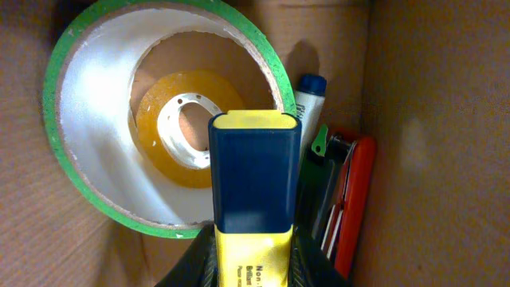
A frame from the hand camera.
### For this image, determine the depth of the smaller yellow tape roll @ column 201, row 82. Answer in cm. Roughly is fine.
12 cm

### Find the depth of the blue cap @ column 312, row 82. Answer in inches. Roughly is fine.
5 in

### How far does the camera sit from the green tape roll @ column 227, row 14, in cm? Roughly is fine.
8 cm

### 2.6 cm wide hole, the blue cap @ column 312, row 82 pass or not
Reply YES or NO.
YES

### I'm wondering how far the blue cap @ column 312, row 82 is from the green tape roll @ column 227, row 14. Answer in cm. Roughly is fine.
5 cm

